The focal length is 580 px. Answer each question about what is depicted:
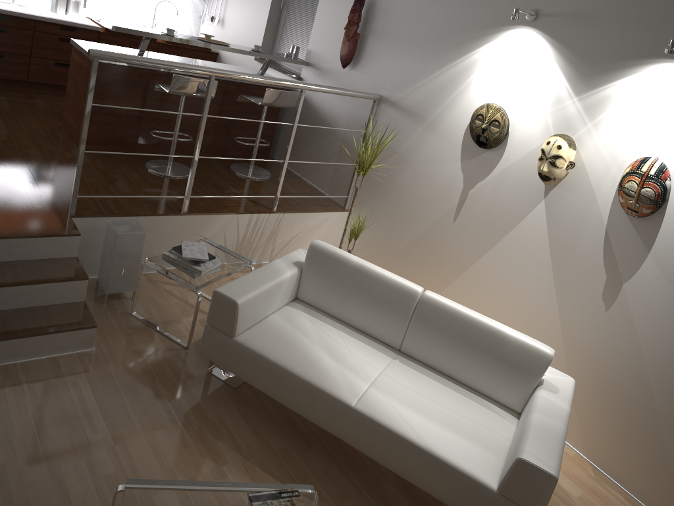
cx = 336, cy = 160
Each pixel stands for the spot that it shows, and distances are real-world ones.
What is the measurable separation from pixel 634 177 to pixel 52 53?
5.47 m

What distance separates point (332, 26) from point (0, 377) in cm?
378

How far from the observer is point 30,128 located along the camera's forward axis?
4.94 meters

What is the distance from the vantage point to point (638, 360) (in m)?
3.16

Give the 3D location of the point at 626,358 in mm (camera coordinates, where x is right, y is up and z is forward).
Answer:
(1609, -1101, 3206)

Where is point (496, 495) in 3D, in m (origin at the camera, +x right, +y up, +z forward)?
(0.66, -1.39, 2.40)

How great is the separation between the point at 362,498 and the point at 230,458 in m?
0.64

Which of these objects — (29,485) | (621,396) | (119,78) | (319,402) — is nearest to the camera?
(29,485)

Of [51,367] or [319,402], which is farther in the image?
[51,367]

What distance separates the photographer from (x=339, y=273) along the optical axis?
335cm

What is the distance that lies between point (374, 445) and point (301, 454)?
42cm

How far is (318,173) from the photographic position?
5402mm

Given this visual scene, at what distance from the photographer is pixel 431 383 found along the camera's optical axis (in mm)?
2968

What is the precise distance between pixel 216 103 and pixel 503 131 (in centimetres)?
271

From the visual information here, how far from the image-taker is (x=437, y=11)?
4.37 metres

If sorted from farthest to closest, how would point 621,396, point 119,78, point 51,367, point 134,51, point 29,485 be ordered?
point 134,51, point 119,78, point 621,396, point 51,367, point 29,485

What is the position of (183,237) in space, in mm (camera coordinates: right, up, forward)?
(-1103, -551, 4136)

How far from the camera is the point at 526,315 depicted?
12.1 feet

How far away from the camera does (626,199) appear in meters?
3.18

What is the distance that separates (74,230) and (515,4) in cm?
314

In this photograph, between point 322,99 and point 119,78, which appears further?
point 322,99

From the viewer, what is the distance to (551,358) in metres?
2.91
